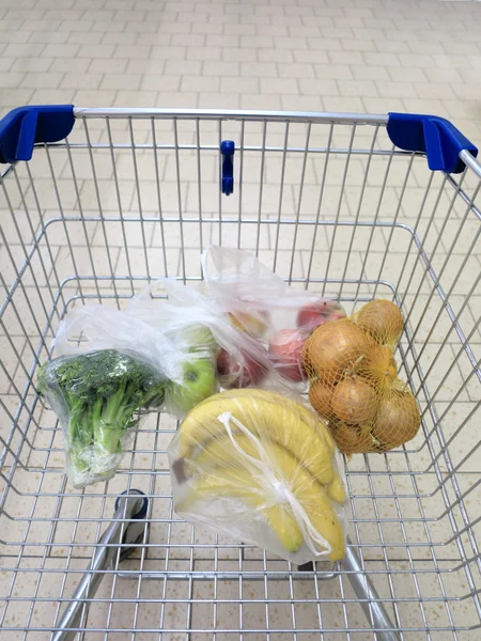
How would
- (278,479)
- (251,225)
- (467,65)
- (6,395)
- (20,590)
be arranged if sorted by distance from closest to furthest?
(278,479) < (20,590) < (6,395) < (251,225) < (467,65)

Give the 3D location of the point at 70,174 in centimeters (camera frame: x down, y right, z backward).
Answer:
(-51, -59, -181)

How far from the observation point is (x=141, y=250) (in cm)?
156

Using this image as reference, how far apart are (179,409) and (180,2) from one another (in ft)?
9.89

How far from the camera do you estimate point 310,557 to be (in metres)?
0.57

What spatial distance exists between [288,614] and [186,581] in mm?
196

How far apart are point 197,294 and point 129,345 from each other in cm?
13

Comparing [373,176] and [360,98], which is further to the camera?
[360,98]

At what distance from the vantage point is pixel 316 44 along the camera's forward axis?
2.67 m

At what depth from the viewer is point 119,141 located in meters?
1.99

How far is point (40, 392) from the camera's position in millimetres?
688

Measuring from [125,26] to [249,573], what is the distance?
289cm

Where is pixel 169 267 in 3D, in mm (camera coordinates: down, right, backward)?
(-155, -208, -1528)

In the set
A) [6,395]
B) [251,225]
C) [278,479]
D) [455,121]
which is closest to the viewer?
[278,479]

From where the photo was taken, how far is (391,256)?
1578 mm

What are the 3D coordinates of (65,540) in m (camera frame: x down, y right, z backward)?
(0.42, -0.34, -1.00)

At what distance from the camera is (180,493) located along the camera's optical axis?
0.61m

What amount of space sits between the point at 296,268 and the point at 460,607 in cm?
90

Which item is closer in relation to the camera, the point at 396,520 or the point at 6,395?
the point at 396,520

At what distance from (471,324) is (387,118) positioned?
0.91m

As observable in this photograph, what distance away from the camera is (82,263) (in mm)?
1532

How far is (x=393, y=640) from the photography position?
24.4 inches

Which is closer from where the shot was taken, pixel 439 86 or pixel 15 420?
pixel 15 420
